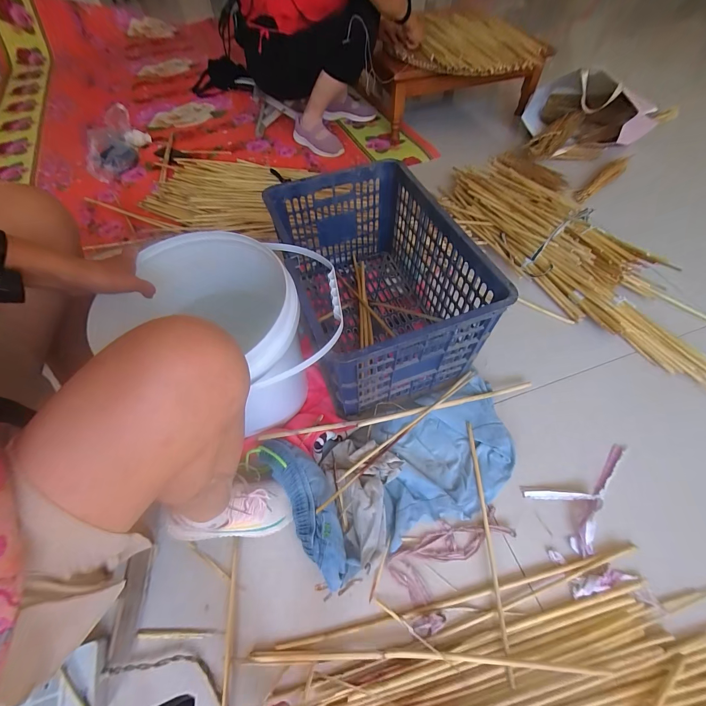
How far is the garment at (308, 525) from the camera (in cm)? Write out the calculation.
Endpoints: (274, 440), (346, 583)
Real size ~ 29.5 cm
Size in pixels = sqrt((346 - 274)**2 + (583 - 440)**2) = 160 px
Focal length ~ 320 px
Distance from the camera = focal length * real size / size in pixels = 320 * 29.5 / 160 = 59.0 cm
